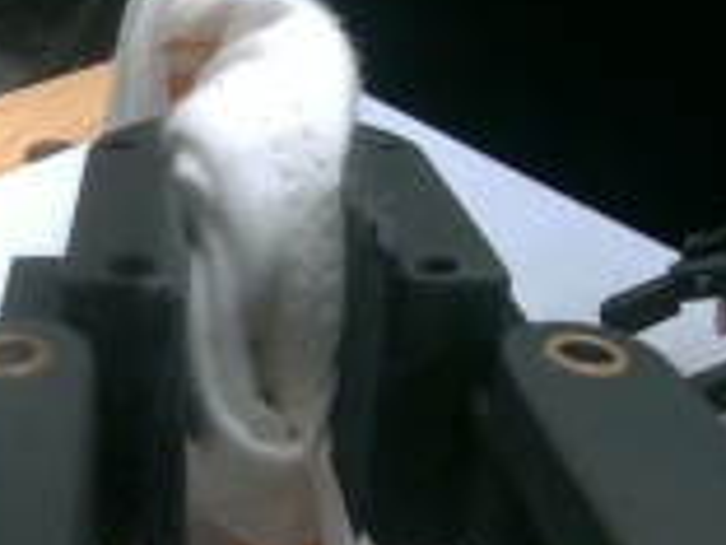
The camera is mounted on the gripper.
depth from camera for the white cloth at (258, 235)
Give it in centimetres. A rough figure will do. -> ~10 centimetres
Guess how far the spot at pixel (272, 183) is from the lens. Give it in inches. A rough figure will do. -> ~4 inches
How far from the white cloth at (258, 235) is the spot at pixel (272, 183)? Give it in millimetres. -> ~5 millimetres
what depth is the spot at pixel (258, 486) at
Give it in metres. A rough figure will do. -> ~0.10 metres
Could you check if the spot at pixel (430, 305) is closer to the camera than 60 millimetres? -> No
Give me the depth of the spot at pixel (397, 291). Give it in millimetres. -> ~86 millimetres
